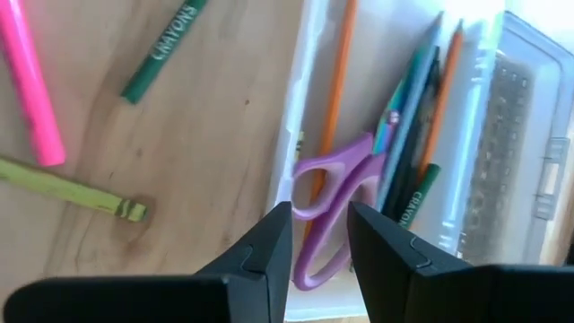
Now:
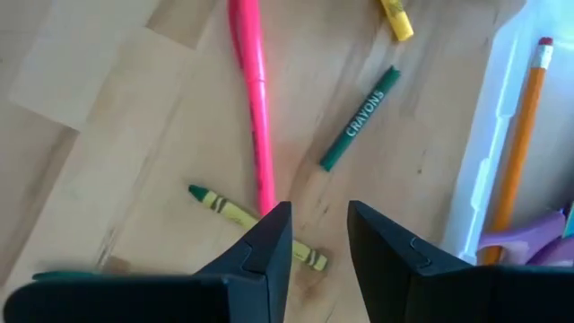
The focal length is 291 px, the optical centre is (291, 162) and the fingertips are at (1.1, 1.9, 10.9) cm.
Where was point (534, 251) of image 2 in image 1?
[349, 169]
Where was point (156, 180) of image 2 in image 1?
out of view
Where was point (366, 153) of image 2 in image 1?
[183, 81]
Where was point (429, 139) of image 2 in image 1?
[253, 65]
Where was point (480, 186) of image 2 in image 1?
[295, 108]
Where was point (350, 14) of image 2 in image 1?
out of view
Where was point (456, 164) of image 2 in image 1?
[282, 92]
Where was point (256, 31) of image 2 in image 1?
out of view
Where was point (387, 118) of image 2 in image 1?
[205, 40]
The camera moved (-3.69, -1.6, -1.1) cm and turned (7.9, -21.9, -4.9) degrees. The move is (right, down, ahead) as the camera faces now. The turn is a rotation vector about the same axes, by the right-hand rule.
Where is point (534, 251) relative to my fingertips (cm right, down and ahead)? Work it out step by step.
Match in image 1: (349, 169)
Lens distortion: small
With the camera's turn undone = (349, 169) rotated by (-7.9, 21.9, 4.9) degrees = (480, 226)
Disparity in x = 480 - 534 = -54 px
Pixels from centre = 480 - 291 = 189 px
Depth = (focal length × move right - pixels from centre × move ahead) / disparity = (291 × (-3.69) - 189 × (-1.1)) / (-54) = (-1073.79 - (-207.9)) / (-54) = -865.89 / (-54) = 16.0 cm
Right of the camera = (x - centre x) × depth / focal length = (534 - 291) × 16.0 / 291 = 13.4 cm
Down from the camera = (y - centre y) × depth / focal length = (251 - 162) × 16.0 / 291 = 4.9 cm
Offset = (right, down, depth) - fingertips = (13.4, 4.9, 16.0) - (1.1, 1.9, 10.9) = (12.3, 3.0, 5.1) cm
Between the fingers? no
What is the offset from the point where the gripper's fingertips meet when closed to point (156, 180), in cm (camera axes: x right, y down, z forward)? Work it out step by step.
Match in image 1: out of view, so can't triangulate
Depth by eye ≈ 16.4 cm
Right of the camera = (x - centre x) × depth / focal length = (156 - 291) × 16.4 / 291 = -7.6 cm
Down from the camera = (y - centre y) × depth / focal length = (180 - 162) × 16.4 / 291 = 1.0 cm
Offset = (right, down, depth) - fingertips = (-7.6, 1.0, 16.4) - (1.1, 1.9, 10.9) = (-8.7, -0.9, 5.5) cm
Between the fingers? no
